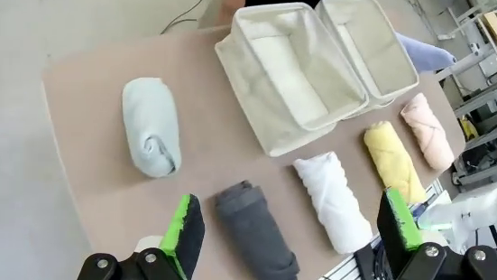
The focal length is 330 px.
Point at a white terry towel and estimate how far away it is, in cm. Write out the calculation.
Pixel: (322, 173)
Edges: (316, 210), (352, 193)
Size in pixels = √((352 - 316)² + (210 - 193)²) = 40 px
Actual size ≈ 8.1 cm
Distance from the camera = focal length · actual size / size in pixels = 330 · 8.1 / 40 = 66.8 cm
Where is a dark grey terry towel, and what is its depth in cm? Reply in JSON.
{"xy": [245, 217], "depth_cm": 52.8}
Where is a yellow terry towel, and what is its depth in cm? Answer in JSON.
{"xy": [392, 160], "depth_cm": 75.6}
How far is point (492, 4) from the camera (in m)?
3.847
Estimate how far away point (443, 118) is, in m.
1.069
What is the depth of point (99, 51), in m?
0.566
